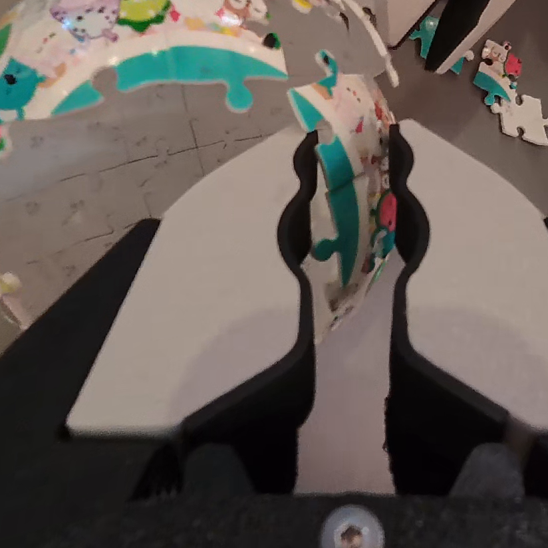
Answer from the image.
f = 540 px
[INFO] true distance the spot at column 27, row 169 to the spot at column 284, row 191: 5.6 cm.
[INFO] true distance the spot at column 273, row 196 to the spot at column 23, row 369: 4.6 cm.
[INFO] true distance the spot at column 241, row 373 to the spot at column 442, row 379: 2.6 cm.
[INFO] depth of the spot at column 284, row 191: 10.1 cm.
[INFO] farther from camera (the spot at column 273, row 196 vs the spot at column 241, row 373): The spot at column 273, row 196.
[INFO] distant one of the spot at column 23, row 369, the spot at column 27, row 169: The spot at column 27, row 169.
